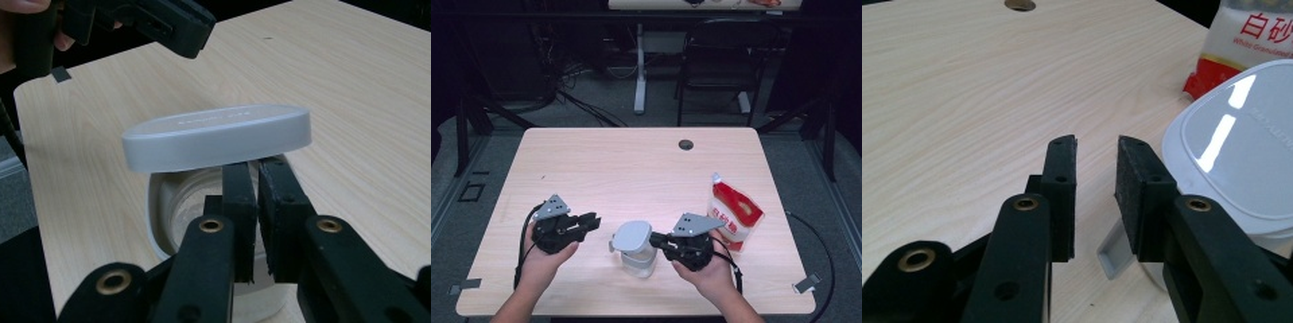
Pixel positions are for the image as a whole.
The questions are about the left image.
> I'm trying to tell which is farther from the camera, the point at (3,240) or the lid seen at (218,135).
The point at (3,240) is further away.
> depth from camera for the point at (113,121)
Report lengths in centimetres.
Depth: 35.6 cm.
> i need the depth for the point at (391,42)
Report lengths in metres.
Close to 0.438 m.
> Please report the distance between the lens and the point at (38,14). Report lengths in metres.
The depth is 0.200 m.
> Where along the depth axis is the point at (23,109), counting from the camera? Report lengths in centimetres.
Depth: 39.0 cm.
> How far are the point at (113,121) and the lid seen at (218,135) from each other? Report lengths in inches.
It's about 11.6 in.
